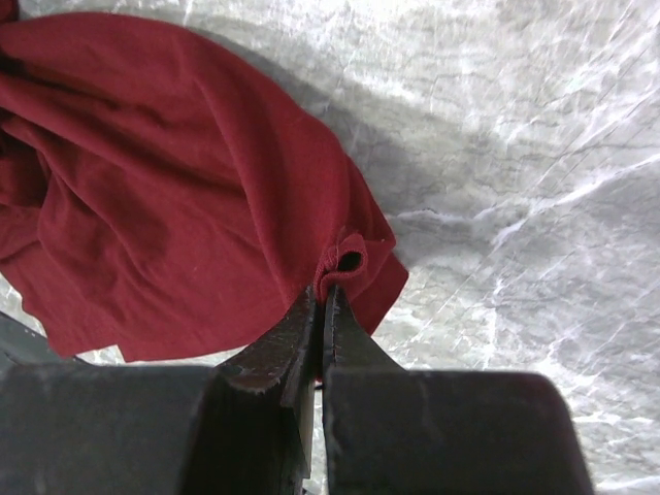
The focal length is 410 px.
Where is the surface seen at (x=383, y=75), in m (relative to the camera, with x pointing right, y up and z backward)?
(0.023, 0.086, -0.204)

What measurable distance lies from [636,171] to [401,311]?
0.14 m

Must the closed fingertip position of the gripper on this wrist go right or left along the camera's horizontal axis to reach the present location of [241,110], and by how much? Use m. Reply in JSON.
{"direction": "left", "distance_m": 0.047}

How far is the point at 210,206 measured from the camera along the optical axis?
0.870 ft

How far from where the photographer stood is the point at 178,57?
0.752 ft

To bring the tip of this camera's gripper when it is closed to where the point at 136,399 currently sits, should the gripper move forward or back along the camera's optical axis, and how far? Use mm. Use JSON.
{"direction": "back", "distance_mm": 117}

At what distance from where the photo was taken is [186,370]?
34 millimetres

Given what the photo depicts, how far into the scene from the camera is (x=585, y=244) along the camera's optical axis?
202 mm

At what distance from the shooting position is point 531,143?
192 millimetres

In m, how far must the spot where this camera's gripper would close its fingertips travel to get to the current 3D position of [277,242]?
0.08

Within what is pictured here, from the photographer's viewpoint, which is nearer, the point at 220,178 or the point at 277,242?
the point at 277,242

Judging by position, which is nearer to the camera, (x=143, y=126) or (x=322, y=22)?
(x=322, y=22)

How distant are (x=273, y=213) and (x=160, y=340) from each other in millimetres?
226

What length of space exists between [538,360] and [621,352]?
42mm

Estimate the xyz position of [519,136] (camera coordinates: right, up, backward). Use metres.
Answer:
(0.087, 0.052, -0.192)

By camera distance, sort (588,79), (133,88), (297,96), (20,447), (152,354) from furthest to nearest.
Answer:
(152,354), (133,88), (297,96), (588,79), (20,447)

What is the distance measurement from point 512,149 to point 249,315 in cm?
21.6

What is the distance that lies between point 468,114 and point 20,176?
337 mm

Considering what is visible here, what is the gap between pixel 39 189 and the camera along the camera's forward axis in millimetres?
330

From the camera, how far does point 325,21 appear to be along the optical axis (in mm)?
203

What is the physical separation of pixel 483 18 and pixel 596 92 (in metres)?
0.06

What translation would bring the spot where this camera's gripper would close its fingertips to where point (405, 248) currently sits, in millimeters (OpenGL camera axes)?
(45, 17, -92)

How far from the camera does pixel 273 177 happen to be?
8.56 inches

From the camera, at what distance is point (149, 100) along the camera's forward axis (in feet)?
0.85

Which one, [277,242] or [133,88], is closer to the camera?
[277,242]

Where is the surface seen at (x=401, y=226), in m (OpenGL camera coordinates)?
(0.037, 0.011, -0.236)

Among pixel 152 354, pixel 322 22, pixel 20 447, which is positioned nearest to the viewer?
pixel 20 447
